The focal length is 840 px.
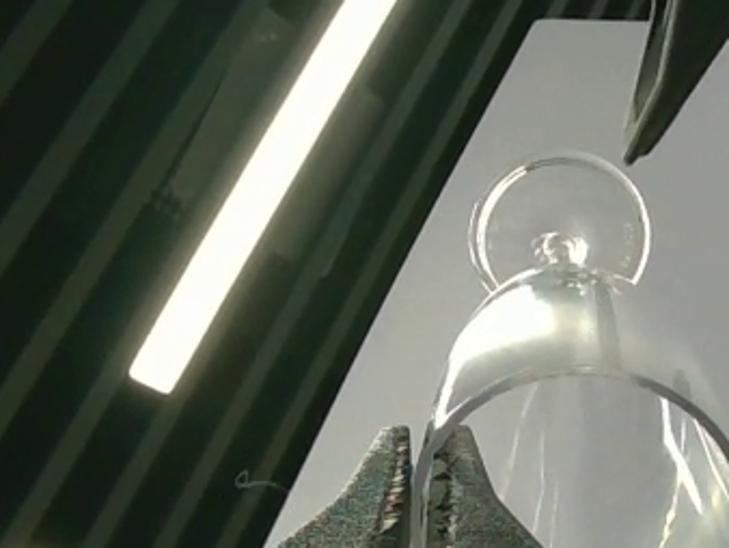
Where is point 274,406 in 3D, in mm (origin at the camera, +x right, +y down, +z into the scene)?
(-210, 319, 2048)

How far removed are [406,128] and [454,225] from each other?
1280mm

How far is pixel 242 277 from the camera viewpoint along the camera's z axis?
196.8 centimetres

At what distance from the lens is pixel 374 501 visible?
0.349 ft

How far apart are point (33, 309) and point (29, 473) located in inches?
12.56

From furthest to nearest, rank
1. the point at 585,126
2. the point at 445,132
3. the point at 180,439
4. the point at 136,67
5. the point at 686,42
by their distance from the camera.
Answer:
the point at 445,132, the point at 180,439, the point at 136,67, the point at 585,126, the point at 686,42

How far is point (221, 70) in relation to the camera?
1.83 metres

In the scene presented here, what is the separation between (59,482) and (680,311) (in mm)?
1327

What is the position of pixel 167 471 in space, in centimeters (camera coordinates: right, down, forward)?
(-42.8, 43.4, 189.3)

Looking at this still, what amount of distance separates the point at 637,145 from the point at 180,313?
5.495ft

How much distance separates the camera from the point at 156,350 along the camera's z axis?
71.17 inches

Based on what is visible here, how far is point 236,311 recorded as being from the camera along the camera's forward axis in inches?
77.25

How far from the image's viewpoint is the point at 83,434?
5.595 ft

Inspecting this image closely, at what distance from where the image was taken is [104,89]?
5.509 feet

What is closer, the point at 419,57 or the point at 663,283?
the point at 663,283

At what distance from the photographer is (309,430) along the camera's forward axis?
2.07 m

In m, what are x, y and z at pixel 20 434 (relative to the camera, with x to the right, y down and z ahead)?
(-0.652, 0.309, 1.686)

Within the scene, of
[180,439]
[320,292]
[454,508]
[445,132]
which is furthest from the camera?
[445,132]

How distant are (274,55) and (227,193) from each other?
337 millimetres

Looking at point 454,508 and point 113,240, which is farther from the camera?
point 113,240

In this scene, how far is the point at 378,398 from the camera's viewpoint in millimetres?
942

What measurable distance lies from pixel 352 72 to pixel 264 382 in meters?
0.77

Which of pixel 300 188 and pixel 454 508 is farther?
pixel 300 188
